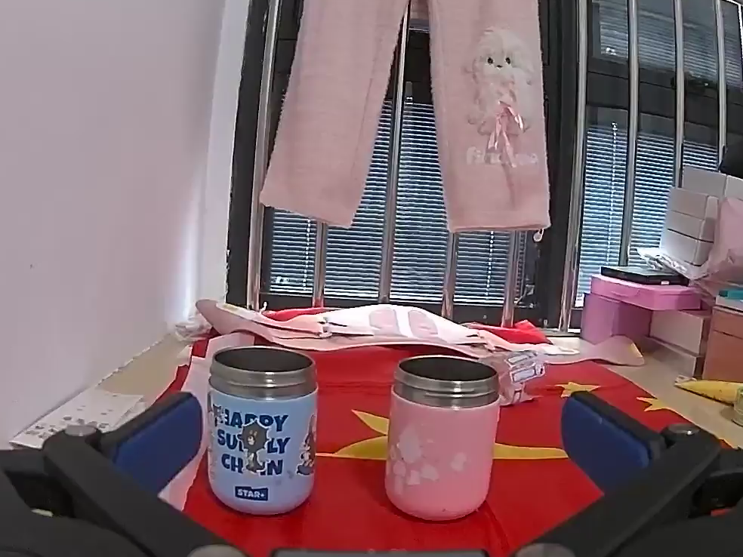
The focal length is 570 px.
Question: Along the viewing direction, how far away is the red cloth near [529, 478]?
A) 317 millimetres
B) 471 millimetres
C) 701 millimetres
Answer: B) 471 millimetres

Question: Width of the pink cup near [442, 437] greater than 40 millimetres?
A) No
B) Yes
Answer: B) Yes

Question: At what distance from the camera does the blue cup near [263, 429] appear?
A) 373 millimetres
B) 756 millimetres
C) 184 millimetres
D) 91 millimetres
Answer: A) 373 millimetres

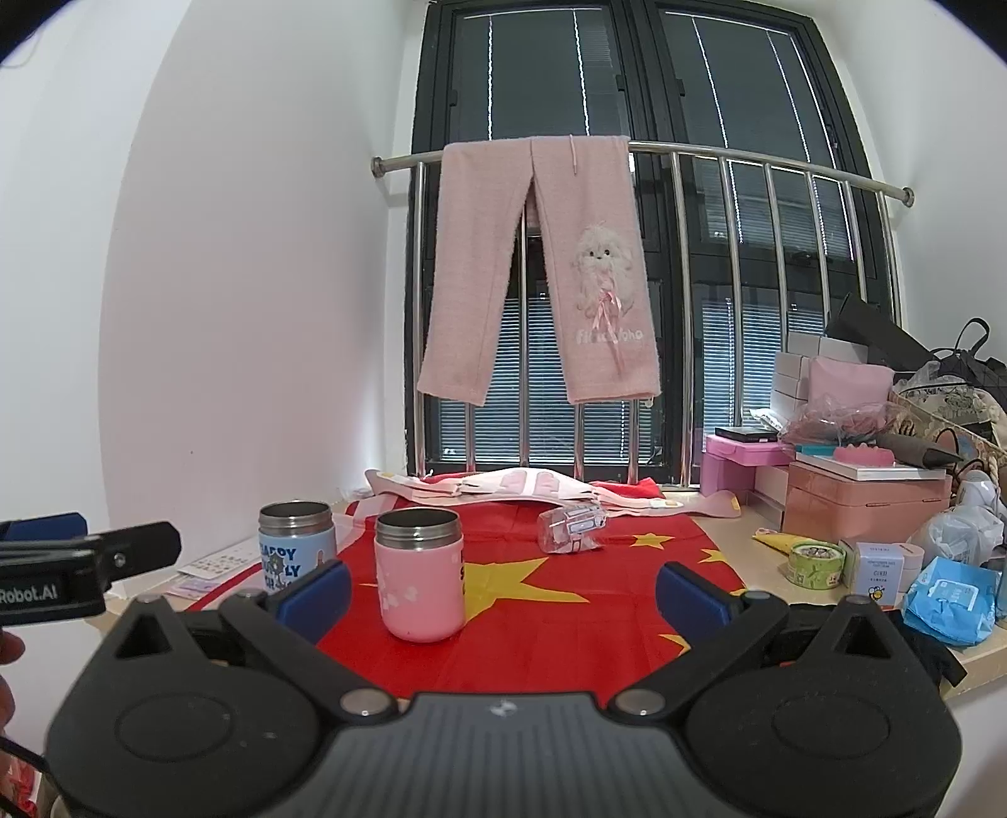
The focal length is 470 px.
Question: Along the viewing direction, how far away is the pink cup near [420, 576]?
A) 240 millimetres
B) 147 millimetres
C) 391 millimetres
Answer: C) 391 millimetres

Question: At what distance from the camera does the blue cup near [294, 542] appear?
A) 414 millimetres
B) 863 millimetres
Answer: A) 414 millimetres

